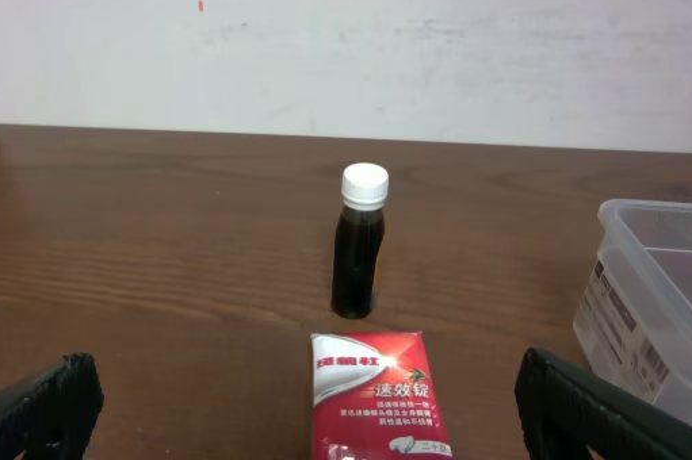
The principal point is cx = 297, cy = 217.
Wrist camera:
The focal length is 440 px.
What are the coordinates, in centimeters, of the red packet in a camera-centered frame with axes x right, y forward, z up?

(4.1, 22.4, -10.2)

